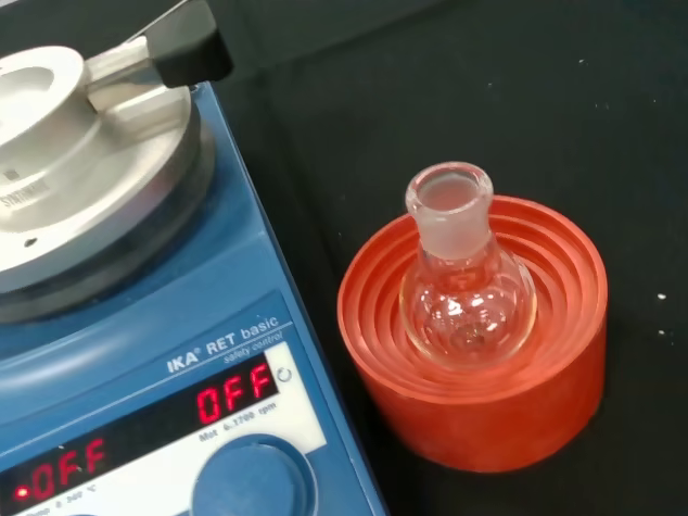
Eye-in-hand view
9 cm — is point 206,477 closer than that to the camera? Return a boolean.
false
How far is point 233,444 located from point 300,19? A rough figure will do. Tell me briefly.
roughly 38 cm
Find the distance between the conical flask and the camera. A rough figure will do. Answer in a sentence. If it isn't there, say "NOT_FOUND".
NOT_FOUND
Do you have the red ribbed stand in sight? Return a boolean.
true
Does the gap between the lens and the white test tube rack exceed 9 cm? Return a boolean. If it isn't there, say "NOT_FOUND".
NOT_FOUND
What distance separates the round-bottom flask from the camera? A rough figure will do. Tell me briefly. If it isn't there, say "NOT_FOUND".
Roughly 22 cm from the viewpoint.
